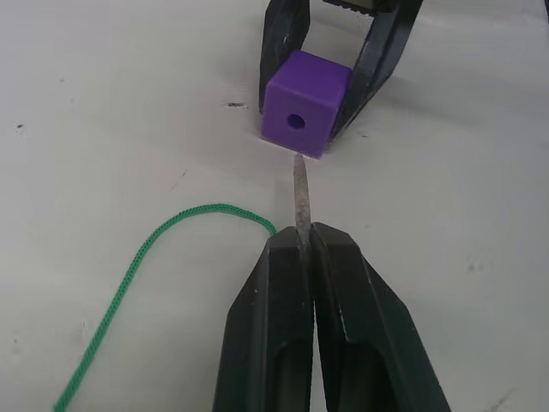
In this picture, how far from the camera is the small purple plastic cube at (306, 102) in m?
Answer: The camera is 0.143m from the small purple plastic cube at (306, 102).
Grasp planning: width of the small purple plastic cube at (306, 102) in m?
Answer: I'd say 0.032m.
